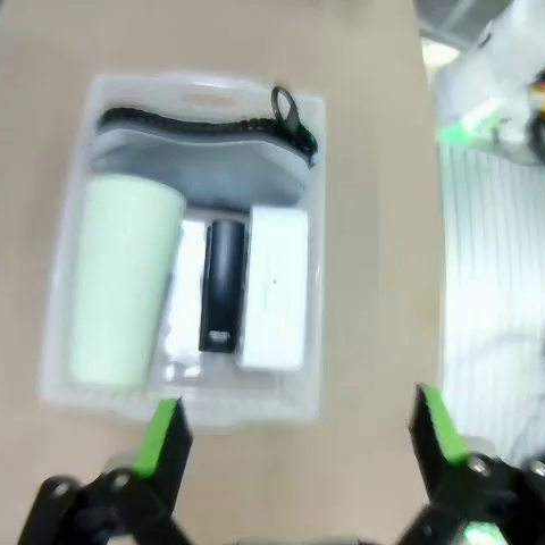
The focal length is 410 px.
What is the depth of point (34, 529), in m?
0.076
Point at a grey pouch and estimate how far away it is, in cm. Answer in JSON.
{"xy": [206, 170], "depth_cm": 33.6}
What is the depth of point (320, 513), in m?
0.367
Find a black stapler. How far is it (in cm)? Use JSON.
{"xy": [224, 285], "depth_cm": 34.2}
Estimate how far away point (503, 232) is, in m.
0.622
